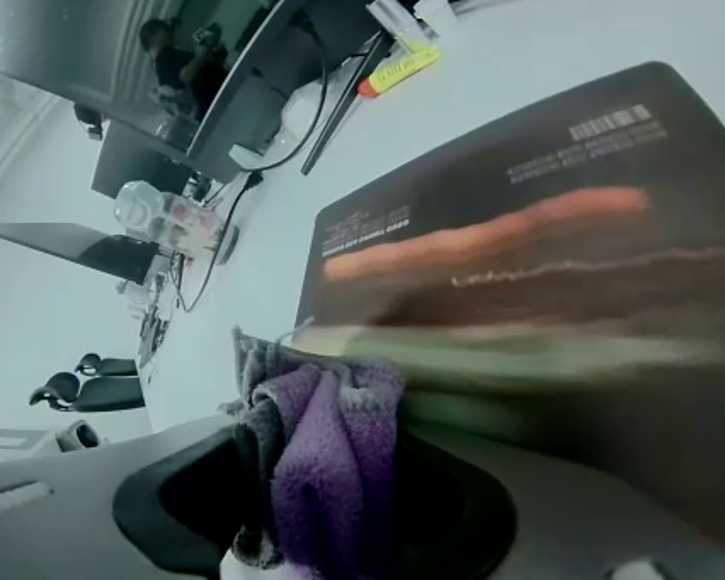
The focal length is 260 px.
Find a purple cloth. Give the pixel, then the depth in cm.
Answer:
[324,475], 6.8 cm

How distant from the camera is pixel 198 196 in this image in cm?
66.9

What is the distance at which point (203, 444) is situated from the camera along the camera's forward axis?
6.2cm

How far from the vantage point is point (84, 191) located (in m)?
1.393

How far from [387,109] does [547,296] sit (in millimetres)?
193

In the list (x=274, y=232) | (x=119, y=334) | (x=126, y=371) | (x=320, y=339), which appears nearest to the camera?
(x=320, y=339)

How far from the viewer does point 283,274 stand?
219 mm

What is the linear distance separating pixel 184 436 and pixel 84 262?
50.7cm

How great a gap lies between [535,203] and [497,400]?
0.076 m

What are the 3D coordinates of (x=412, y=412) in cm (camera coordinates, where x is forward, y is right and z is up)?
(10.2, 2.2, -5.0)

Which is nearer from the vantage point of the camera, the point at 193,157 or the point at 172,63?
the point at 172,63

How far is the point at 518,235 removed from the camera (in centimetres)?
9.6

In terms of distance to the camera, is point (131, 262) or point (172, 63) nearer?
point (172, 63)

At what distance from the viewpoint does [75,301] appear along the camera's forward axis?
4.739ft

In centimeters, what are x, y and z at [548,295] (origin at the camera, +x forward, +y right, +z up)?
(8.3, 6.5, -0.2)

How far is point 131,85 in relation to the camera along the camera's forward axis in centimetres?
16.9

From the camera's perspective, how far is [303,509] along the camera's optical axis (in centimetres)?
6.7

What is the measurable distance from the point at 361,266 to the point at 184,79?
28.0cm
